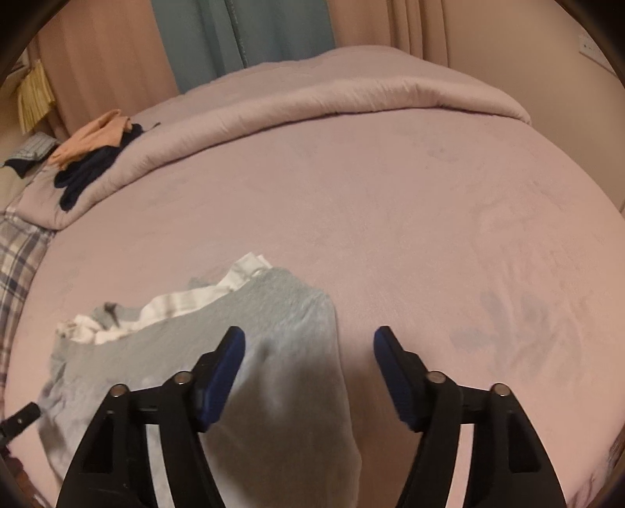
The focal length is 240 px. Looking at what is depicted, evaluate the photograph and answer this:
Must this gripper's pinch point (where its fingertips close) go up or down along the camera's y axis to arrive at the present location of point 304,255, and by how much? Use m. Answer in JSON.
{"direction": "up", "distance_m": 0.050}

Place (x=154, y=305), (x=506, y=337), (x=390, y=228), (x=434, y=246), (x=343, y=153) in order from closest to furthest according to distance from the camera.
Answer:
(x=506, y=337) < (x=154, y=305) < (x=434, y=246) < (x=390, y=228) < (x=343, y=153)

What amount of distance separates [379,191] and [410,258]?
0.341 feet

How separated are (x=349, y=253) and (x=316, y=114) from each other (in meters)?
0.37

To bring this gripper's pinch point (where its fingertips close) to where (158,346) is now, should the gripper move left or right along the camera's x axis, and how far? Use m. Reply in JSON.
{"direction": "left", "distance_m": 0.130}

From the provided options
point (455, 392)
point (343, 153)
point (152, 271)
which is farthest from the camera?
point (343, 153)

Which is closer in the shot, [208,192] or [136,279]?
[136,279]

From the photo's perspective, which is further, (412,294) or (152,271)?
(152,271)

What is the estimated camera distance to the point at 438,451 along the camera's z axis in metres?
0.04

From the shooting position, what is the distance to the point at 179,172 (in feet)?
1.37

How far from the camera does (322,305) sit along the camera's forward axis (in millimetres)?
179

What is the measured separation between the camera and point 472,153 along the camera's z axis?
0.30m

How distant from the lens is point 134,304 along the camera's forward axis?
22.9cm

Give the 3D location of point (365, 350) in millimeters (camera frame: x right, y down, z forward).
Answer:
(39, 59, 167)

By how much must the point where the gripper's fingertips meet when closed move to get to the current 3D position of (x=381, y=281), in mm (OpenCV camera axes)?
(58, -26, 70)

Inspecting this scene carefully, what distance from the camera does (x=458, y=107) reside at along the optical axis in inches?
16.18

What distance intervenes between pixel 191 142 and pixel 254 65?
778 mm

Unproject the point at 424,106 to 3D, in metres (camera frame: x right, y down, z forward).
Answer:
(0.262, -0.380, 0.427)

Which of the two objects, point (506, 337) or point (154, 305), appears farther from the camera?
point (154, 305)

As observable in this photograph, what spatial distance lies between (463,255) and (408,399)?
17.9cm

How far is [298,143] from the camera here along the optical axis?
382mm

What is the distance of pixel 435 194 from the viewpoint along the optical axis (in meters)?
0.25

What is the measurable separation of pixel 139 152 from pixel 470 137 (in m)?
0.73

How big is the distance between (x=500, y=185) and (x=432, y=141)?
144 millimetres

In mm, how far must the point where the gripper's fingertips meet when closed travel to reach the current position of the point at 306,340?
41

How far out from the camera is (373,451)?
0.12m

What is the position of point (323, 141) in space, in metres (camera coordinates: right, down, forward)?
(0.020, -0.219, 0.373)
